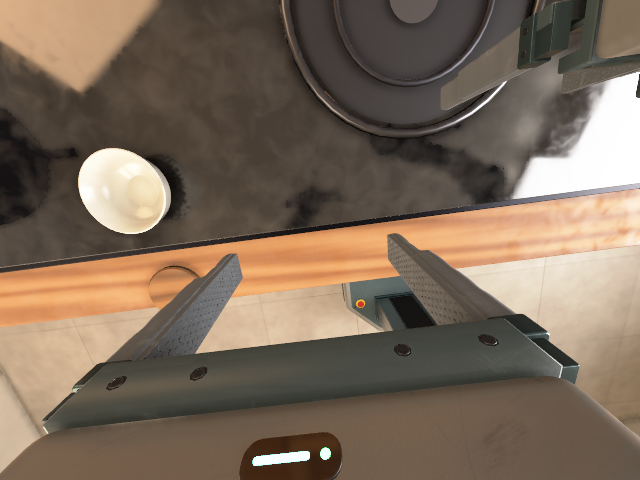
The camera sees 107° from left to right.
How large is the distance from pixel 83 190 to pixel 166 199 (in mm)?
119

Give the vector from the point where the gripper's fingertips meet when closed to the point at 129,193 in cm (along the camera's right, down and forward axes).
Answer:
(-30.8, -9.1, 18.5)

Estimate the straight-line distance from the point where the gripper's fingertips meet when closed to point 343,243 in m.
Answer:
0.26

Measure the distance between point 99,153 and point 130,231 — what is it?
115 mm

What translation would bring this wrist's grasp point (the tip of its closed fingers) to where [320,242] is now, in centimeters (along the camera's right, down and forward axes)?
(0.7, -1.0, 25.0)

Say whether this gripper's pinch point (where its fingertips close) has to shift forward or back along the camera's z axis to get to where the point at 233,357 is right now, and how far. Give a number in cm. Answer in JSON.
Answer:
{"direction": "back", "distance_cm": 13.5}

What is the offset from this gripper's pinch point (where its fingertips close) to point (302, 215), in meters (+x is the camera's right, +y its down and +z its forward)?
(-0.025, -0.057, 0.208)

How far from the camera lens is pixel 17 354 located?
1.58 metres

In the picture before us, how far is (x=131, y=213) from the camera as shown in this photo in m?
0.39

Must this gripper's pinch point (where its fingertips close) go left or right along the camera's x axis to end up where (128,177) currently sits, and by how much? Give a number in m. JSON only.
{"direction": "left", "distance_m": 0.303}

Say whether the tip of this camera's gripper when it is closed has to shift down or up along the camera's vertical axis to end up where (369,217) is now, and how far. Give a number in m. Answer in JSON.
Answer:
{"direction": "up", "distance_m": 0.054}

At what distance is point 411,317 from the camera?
3.397 feet

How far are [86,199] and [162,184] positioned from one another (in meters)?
0.12

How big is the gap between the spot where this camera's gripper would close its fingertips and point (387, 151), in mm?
269

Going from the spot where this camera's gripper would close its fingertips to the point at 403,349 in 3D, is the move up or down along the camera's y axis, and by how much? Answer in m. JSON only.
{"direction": "down", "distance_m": 0.016}

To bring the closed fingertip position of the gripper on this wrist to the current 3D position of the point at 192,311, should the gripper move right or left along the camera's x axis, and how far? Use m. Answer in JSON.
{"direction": "left", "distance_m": 0.064}

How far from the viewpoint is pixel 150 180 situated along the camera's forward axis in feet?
1.27

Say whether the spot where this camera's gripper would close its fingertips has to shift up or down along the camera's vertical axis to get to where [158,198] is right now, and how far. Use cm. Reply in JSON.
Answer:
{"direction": "up", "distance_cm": 8.3}

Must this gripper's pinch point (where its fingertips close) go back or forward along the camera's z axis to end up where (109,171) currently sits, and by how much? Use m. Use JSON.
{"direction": "forward", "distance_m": 0.163}

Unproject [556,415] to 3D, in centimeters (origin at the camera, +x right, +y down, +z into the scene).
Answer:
(4.6, 3.4, 4.6)
